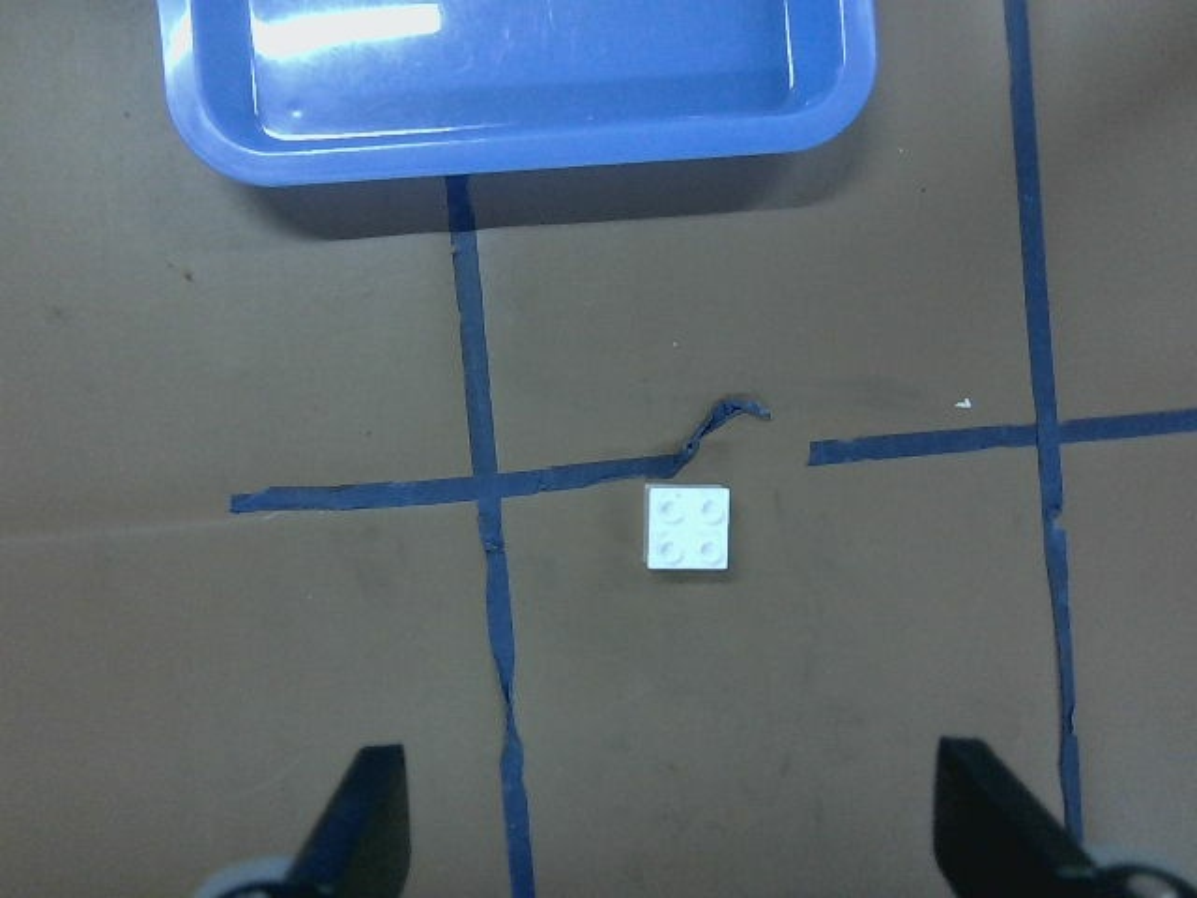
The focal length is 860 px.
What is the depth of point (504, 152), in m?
0.32
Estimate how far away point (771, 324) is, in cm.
36.1
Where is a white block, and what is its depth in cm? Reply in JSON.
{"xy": [687, 519], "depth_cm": 34.1}
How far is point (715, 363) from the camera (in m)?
0.36
